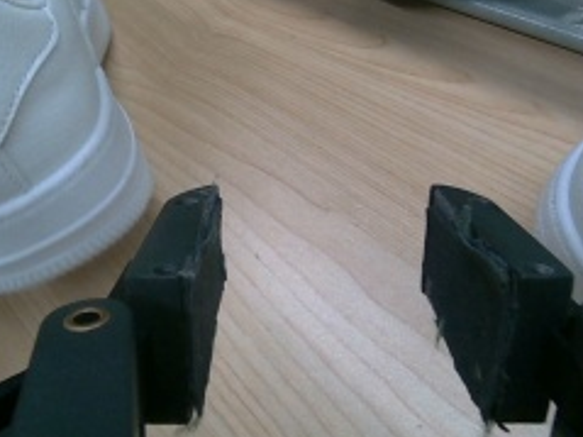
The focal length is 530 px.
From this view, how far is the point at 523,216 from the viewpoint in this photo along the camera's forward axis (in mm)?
200

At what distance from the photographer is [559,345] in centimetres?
7.3

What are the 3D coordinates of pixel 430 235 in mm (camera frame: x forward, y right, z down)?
(100, 26, 3)

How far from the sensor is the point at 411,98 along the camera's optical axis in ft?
0.800

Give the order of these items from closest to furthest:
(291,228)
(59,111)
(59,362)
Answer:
1. (59,362)
2. (59,111)
3. (291,228)

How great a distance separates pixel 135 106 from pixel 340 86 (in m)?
0.109

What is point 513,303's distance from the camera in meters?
0.073

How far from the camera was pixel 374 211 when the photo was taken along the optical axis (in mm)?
213

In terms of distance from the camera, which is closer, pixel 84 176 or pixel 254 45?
pixel 84 176

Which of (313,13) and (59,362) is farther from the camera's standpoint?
(313,13)

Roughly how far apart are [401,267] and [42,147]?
129mm

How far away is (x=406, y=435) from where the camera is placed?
165 mm

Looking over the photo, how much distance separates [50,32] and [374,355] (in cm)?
14.4

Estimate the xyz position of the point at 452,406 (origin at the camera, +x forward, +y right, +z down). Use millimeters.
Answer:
(167, 50, 58)

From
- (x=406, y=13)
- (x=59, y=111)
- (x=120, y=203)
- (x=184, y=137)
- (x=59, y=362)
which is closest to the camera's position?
(x=59, y=362)

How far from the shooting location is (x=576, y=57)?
23.9cm

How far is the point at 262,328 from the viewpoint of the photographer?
0.194 meters

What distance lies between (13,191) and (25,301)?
0.249ft

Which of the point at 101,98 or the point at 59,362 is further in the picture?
the point at 101,98

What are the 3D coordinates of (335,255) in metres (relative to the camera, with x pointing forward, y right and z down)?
(0.205, 0.017, 0.014)

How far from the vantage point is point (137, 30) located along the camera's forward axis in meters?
0.318

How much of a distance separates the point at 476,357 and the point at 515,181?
0.143m

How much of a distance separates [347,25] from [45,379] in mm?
261
